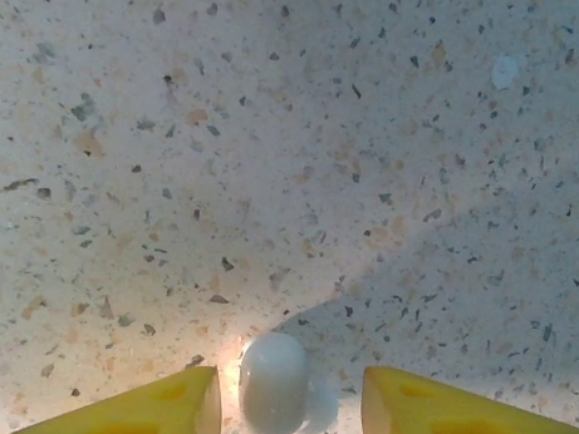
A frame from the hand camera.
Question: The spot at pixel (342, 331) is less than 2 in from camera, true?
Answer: No

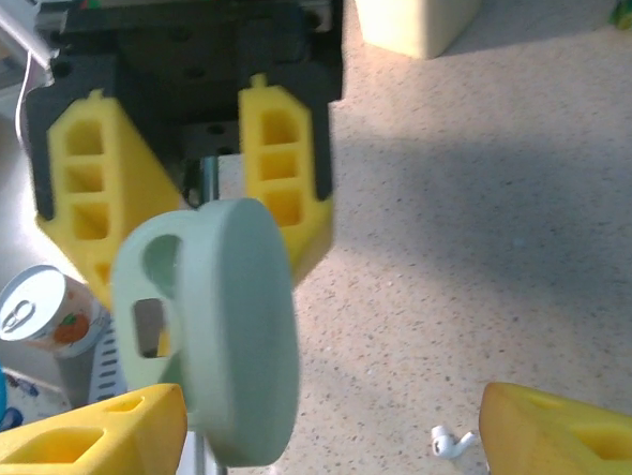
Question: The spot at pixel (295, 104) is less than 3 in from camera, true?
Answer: No

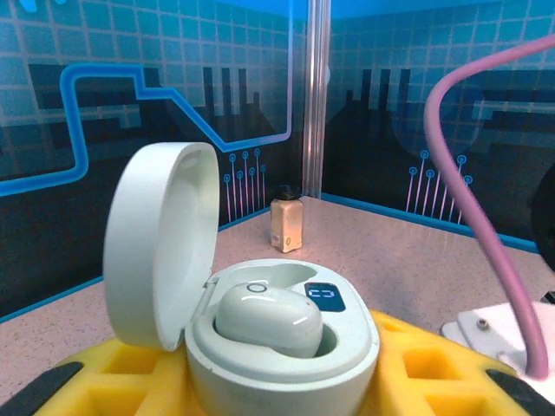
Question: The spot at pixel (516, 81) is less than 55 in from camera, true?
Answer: Yes

